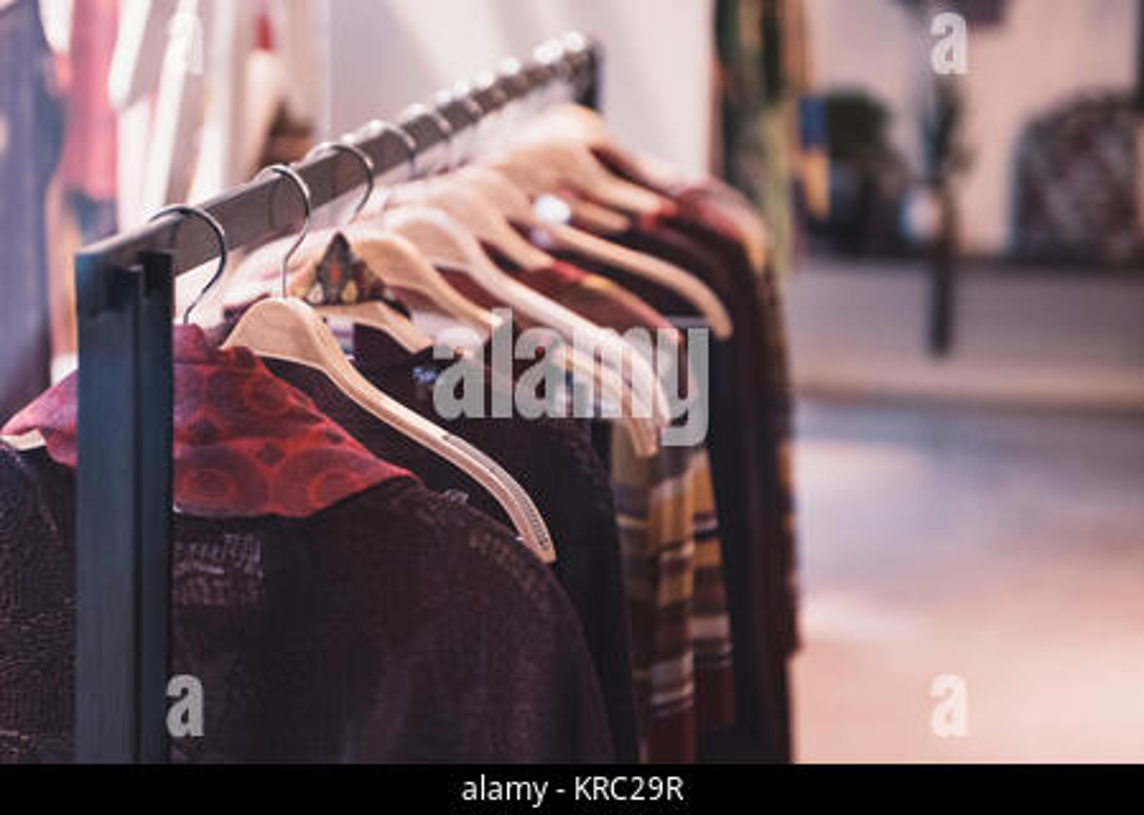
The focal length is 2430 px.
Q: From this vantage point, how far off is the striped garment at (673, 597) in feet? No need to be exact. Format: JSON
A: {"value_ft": 6}
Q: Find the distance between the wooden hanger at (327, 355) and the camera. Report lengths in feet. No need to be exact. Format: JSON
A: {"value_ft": 5}
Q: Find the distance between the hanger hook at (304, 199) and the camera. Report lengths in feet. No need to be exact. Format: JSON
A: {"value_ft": 6}
